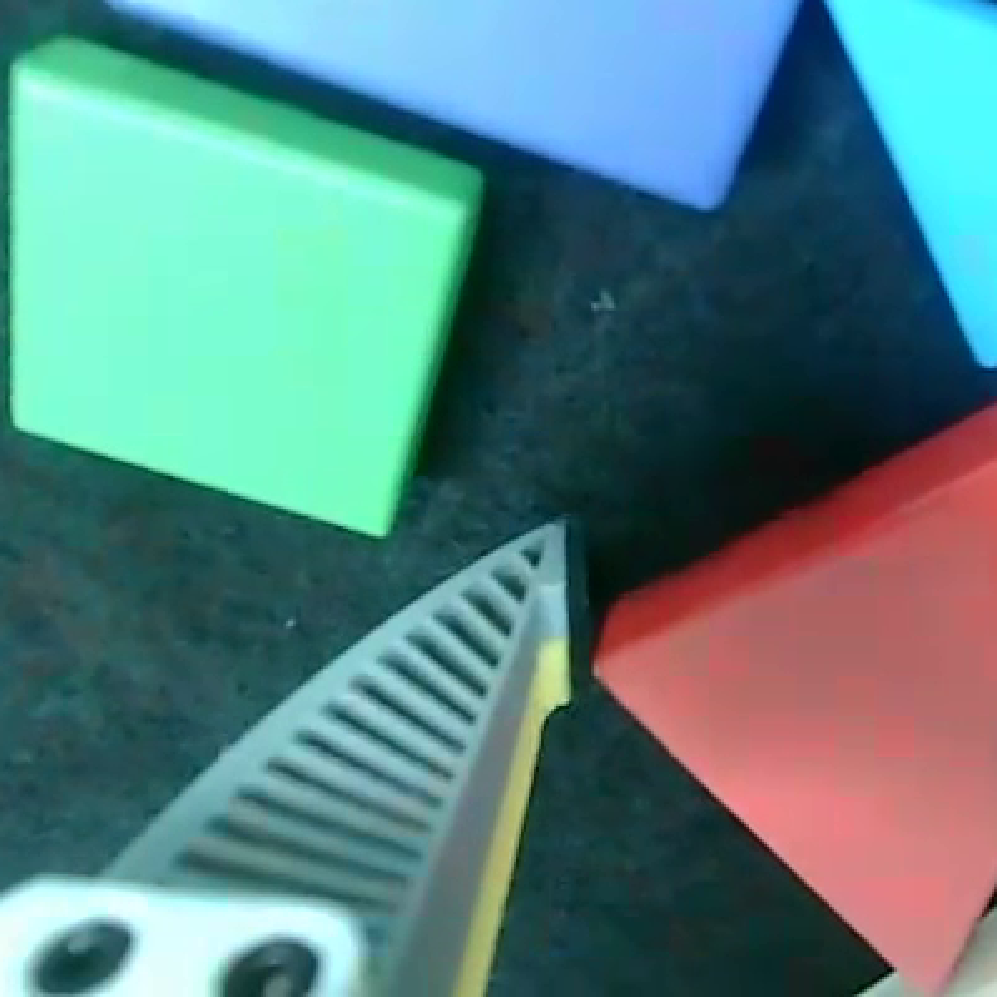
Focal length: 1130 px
**Question:** Estimate the green square at column 234, row 284's real width, not how big it looks in the image. Answer in cm. Answer in JSON.
**Answer:** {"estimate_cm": 3.5}

**Question:** Kindly provide the distance between the black table at column 695, row 369 and the red triangle at column 920, row 647. Answer in cm. Answer in JSON.
**Answer:** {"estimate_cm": 3.5}

